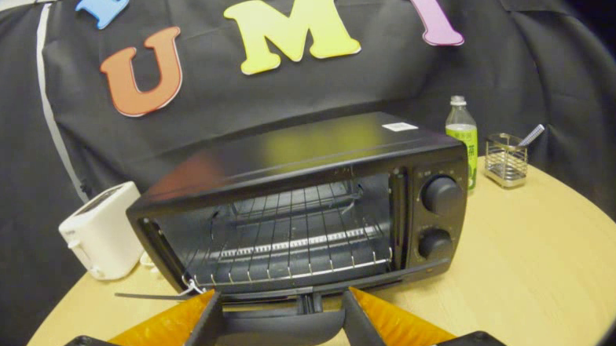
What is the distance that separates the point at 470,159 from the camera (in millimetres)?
413

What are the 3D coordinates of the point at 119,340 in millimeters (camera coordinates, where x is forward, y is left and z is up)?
(61, 76, -76)

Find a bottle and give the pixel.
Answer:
(462, 138)

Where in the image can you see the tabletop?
(541,280)

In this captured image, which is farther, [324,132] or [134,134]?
[134,134]

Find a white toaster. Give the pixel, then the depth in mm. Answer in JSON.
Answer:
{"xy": [102, 232], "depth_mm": 352}

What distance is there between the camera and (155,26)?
2.015 feet

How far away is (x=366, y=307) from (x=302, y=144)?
20.6 cm

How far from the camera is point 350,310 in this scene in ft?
0.383

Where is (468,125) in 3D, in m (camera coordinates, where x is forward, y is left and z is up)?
(0.397, -0.293, 0.107)

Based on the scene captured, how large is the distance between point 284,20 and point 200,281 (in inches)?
31.01

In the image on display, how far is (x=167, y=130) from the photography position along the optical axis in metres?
0.697

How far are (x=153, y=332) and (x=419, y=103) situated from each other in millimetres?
815

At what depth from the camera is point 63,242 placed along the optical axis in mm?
470

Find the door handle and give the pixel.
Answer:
(279, 325)

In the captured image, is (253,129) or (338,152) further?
(253,129)

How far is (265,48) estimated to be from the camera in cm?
66.4

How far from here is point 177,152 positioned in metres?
0.716

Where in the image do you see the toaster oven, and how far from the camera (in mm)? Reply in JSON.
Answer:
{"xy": [306, 213], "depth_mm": 414}

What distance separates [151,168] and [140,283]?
48.2 cm

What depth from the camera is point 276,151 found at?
10.82 inches

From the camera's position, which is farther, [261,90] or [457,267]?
[261,90]
